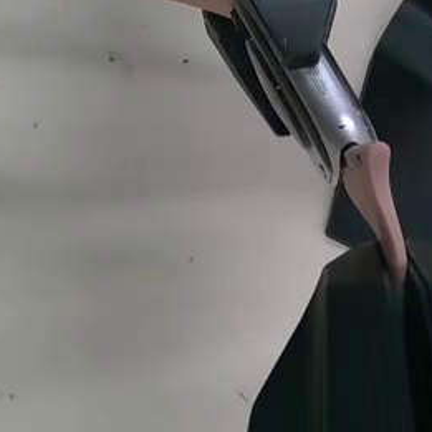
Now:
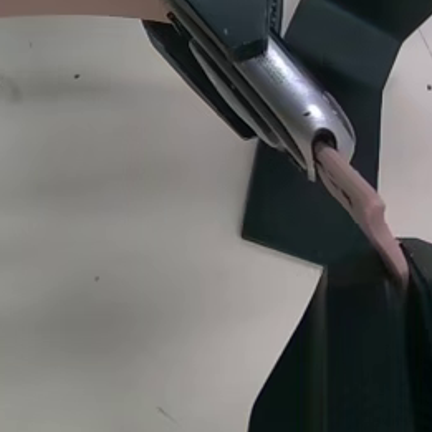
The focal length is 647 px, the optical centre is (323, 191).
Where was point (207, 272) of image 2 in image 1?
[291, 265]
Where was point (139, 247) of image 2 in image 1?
[231, 233]
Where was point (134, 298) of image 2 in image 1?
[223, 283]
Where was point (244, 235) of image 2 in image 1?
[329, 233]
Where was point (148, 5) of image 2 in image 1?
moved
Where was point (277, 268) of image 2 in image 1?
hidden
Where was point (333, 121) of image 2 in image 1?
moved
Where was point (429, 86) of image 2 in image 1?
out of view
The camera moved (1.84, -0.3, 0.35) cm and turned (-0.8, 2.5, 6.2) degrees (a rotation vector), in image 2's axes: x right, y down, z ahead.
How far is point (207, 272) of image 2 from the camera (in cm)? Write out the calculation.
Match in image 1: (291, 265)
Lens distortion: small
With the camera's turn undone = (291, 265) rotated by (0.8, -2.5, -6.2) degrees = (270, 261)
Parallax in x = 270 - 207 = 63 px
Pixels from centre = 270 - 323 = -53 px
Depth = (focal length * move right - pixels from centre * move ahead) / parallax = (647 * 1.84 - (-53) * 0.35) / 63 = (1190.48 - (-18.55)) / 63 = 1209.03 / 63 = 19.2 cm
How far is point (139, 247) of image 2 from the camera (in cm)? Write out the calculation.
Match in image 1: (231, 233)
Lens distortion: small
With the camera's turn undone = (231, 233) rotated by (0.8, -2.5, -6.2) degrees = (207, 235)
Parallax in x = 207 - 139 = 68 px
Pixels from centre = 207 - 323 = -116 px
Depth = (focal length * move right - pixels from centre * move ahead) / parallax = (647 * 1.84 - (-116) * 0.35) / 68 = (1190.48 - (-40.6)) / 68 = 1231.08 / 68 = 18.1 cm
